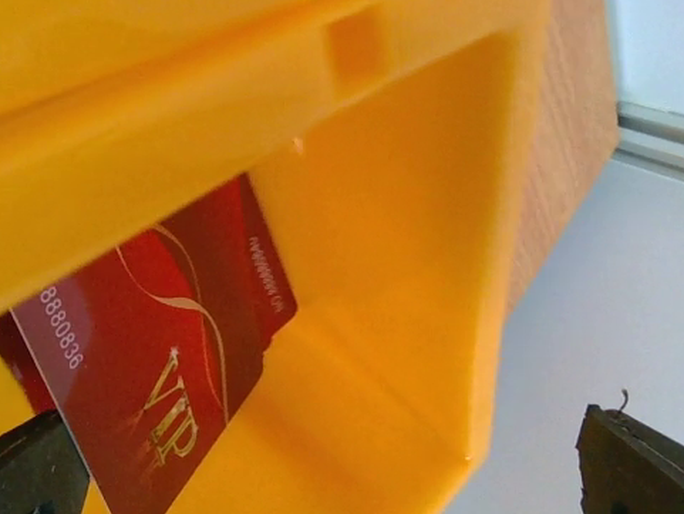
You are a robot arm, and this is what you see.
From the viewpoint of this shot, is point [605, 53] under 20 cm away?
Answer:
No.
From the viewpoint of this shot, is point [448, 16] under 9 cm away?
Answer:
Yes.
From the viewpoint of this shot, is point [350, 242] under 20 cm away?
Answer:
Yes.
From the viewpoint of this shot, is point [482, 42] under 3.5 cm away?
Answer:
No.
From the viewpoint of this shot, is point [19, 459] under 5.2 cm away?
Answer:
No.
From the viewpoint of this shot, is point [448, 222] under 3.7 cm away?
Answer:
No.
